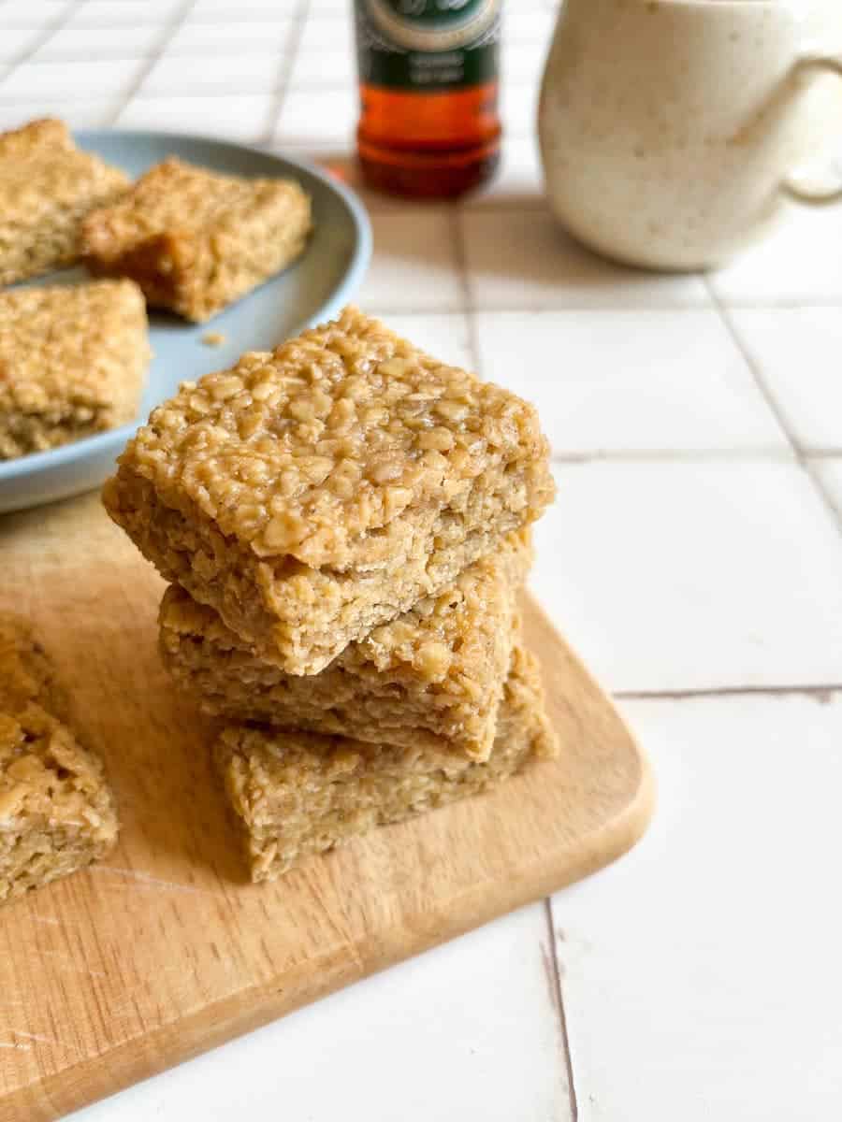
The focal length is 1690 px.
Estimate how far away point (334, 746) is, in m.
0.302
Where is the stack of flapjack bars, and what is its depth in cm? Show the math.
Location: (346, 582)
Edges: (314, 330), (377, 824)
Size in the image = √((377 − 314)² + (824 − 330)²) = 498 px
Actual size ≈ 8.7 cm
Depth = focal length × actual size / size in the image = 1690 × 8.7 / 498 = 29.5 cm
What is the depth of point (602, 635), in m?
0.357
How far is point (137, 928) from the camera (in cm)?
29.2
